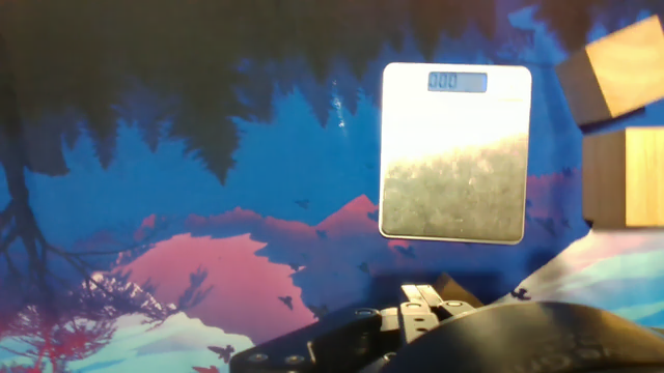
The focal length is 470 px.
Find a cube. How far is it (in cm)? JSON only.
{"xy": [612, 74], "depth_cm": 30.0}
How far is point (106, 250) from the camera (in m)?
0.362
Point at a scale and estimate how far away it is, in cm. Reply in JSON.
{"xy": [454, 105], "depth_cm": 34.2}
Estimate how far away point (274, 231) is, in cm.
35.9
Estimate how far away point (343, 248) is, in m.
0.357
